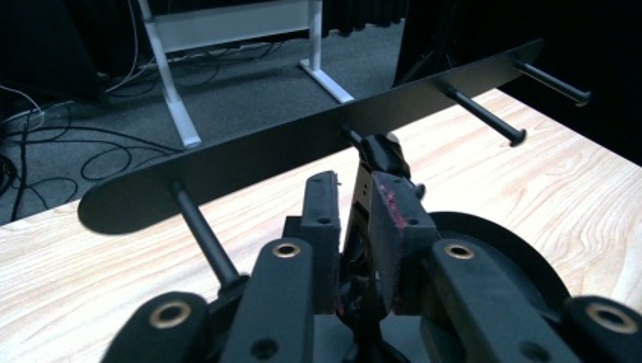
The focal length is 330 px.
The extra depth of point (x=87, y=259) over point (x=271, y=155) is 17.4 cm.
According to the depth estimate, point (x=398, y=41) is 209.8 cm from the camera.
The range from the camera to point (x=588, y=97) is 16.8 cm.
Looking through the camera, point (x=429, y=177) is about 37.6 cm away.
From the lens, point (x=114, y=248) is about 29.7 cm away.
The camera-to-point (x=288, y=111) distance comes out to 151.4 cm.
